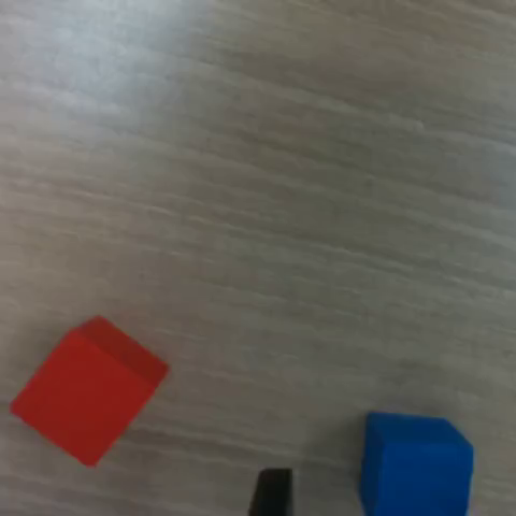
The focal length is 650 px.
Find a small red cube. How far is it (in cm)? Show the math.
Location: (82, 398)
Opposite edges: (50, 439), (129, 337)
Size in pixels = sqrt((129 - 50)^2 + (439 - 337)^2) = 129 px
Real size: about 3.3 cm
Distance = focal length * real size / size in pixels = 650 * 3.3 / 129 = 16.6 cm
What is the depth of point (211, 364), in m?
0.19
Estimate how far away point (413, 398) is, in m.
0.20
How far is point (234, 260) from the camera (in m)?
0.19
